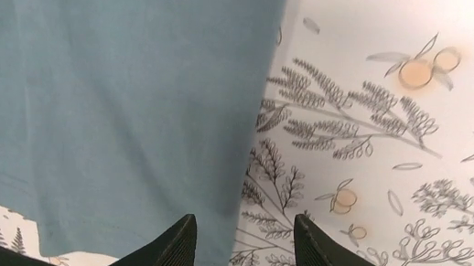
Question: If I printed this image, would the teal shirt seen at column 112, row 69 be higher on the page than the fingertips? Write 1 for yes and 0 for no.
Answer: 1

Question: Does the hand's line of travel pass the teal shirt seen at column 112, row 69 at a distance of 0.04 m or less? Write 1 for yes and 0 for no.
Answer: 0

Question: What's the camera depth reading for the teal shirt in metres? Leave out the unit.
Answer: 0.160

